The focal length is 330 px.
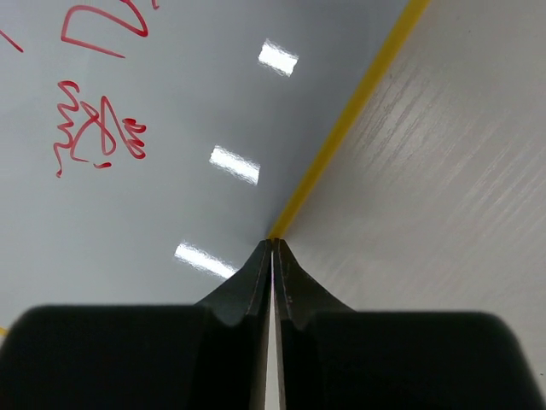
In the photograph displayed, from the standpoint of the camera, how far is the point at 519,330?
161 millimetres

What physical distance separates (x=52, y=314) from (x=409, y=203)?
13.3cm

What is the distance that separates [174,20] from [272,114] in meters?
0.049

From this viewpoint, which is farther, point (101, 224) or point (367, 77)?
point (101, 224)

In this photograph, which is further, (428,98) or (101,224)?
(101,224)

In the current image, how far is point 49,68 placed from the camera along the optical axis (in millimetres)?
134

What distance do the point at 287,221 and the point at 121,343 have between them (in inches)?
4.75

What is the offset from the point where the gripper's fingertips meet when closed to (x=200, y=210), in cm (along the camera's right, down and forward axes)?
(-3.3, -1.7, 0.4)

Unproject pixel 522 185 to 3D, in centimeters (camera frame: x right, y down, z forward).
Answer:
(9.8, -0.9, 12.9)

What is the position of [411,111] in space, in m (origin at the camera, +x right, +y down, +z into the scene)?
(0.051, -0.036, 0.123)

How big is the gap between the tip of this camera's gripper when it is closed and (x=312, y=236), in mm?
20

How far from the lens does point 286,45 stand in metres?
0.119

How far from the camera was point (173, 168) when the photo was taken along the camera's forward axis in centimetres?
14.6

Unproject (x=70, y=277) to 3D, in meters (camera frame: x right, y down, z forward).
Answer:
(-0.114, 0.038, 0.185)

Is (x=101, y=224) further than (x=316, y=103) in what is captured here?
Yes

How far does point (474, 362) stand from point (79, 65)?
0.515ft

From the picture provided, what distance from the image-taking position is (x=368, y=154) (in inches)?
5.21

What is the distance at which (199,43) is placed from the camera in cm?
12.3

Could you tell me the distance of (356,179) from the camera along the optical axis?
13.8 centimetres

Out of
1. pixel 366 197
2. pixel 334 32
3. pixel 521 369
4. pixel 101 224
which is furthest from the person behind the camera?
pixel 101 224

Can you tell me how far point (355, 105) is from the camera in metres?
0.125

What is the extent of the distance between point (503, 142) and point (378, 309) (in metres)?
0.093

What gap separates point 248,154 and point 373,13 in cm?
6.7

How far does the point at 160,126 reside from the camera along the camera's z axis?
0.138 m

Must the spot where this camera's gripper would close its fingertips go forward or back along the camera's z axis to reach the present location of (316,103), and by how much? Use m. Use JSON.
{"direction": "back", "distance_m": 0.023}

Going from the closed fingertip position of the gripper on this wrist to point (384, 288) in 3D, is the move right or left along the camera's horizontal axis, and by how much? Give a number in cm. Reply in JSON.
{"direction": "right", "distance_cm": 5.5}

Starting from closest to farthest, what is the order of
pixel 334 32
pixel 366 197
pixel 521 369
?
pixel 521 369
pixel 334 32
pixel 366 197
